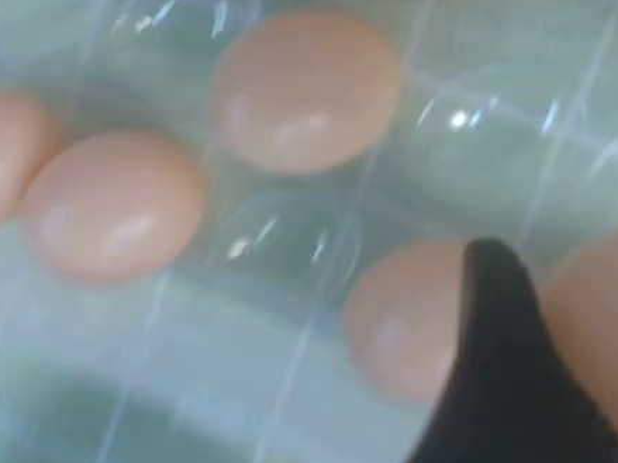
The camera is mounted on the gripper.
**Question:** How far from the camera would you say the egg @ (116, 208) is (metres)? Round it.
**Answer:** 0.22 meters

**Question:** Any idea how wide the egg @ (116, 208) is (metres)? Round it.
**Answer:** 0.05 meters

